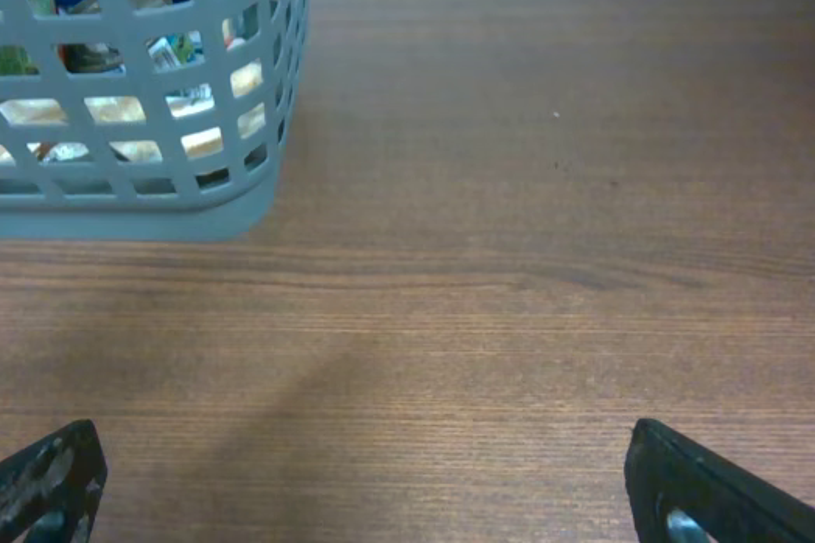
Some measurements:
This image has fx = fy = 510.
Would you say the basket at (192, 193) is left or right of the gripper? Left
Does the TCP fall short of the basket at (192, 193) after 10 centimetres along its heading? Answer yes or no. Yes
